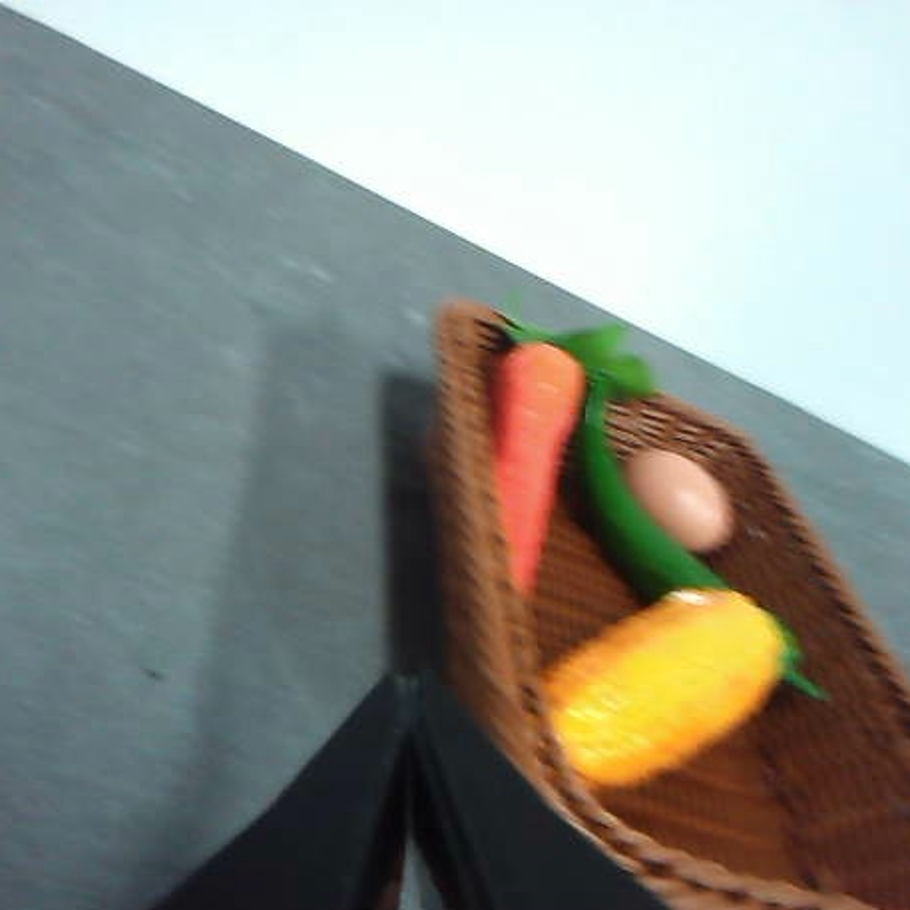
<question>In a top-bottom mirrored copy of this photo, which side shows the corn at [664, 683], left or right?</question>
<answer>Right.</answer>
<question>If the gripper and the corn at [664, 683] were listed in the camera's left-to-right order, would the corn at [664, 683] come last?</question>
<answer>Yes.</answer>
